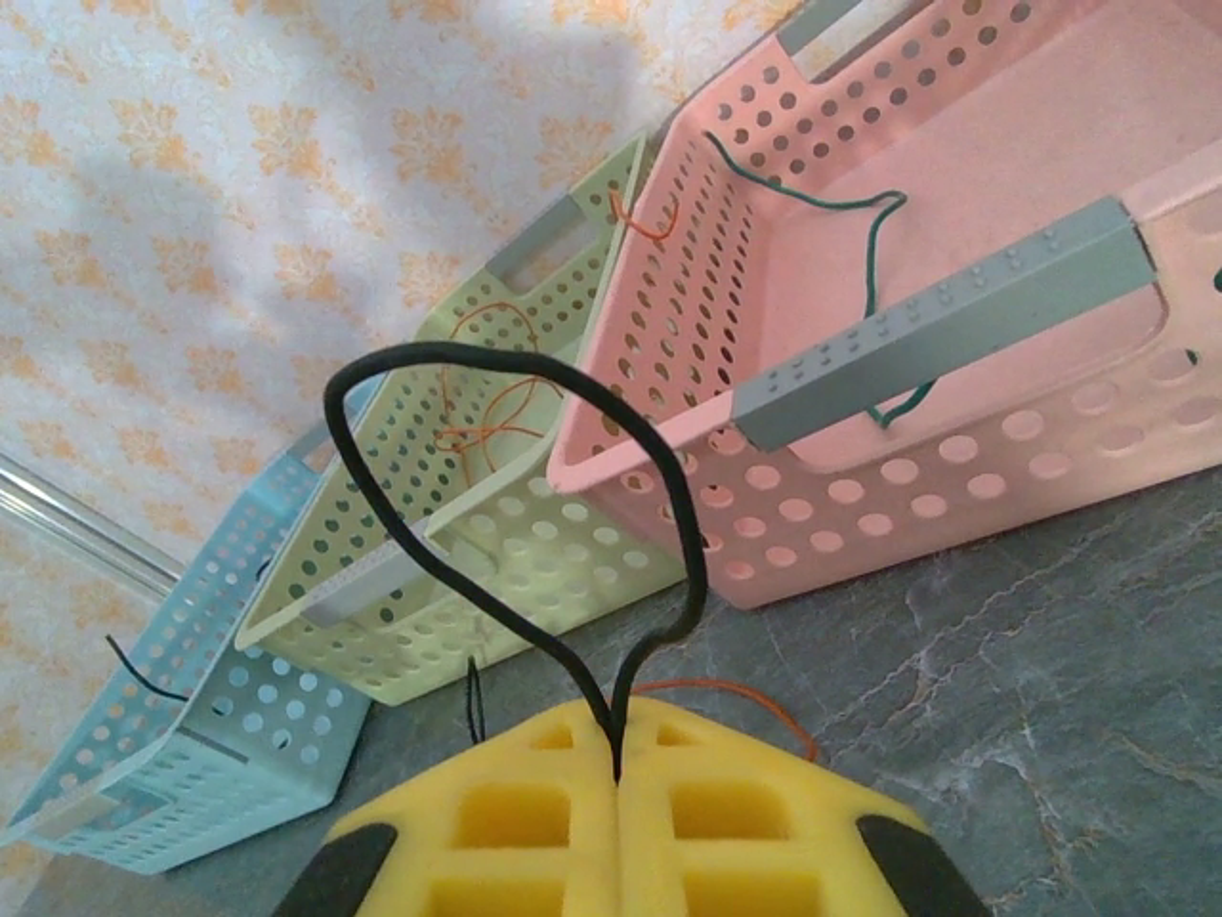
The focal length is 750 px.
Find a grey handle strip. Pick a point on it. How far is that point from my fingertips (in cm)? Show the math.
Where the fingertips would meet: at (621, 733), depth ≈ 9.3 cm
Grey handle strip: at (1089, 258), depth ≈ 12.4 cm
Forward = object depth - fingertip depth = 12.4 - 9.3 = 3.1 cm
Right of the fingertips ≈ 7.8 cm
Down from the fingertips ≈ -6.8 cm
Straight-line distance = √(forward² + right² + down²) = √(3.1² + 7.8² + (-6.8)²) = 10.8 cm
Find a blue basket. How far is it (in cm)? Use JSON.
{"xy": [159, 782], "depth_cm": 32.3}
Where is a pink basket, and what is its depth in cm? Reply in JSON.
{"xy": [1045, 132], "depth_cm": 29.4}
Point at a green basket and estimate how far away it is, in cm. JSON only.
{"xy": [340, 606], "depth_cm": 28.3}
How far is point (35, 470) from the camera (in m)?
0.723
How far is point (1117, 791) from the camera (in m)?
0.143
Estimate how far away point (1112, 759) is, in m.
0.147
